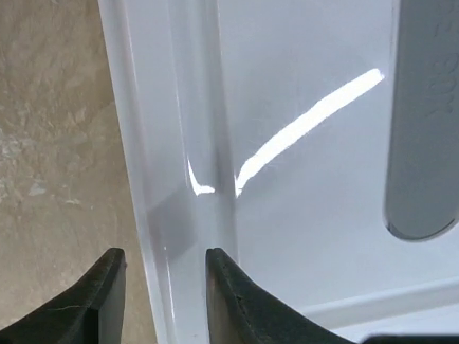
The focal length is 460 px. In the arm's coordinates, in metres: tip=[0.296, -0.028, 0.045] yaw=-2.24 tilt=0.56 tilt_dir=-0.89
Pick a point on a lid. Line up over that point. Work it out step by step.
Lid: pixel (362, 96)
Going straight down, the gripper lands at: (156, 224)
Offset right in the picture ≈ 0.074 m
Offset up in the picture ≈ 0.048 m
Picture right, in the arm's axes = (cos(yaw), sin(yaw)) = (cos(-2.24), sin(-2.24)) = (-0.620, -0.784)
Picture up, in the arm's axes = (-sin(yaw), cos(yaw)) = (0.784, -0.620)
Move = offset right * picture right + offset up * picture up = 0.074 * (-0.620, -0.784) + 0.048 * (0.784, -0.620) = (-0.008, -0.088) m
Goal = tip + move = (0.296, -0.028) + (-0.008, -0.088) = (0.288, -0.116) m
Distance to move = sqrt((-0.008)^2 + (-0.088)^2) = 0.088 m
Already lined up (within 0.02 m)? 0.088 >= 0.02, so no
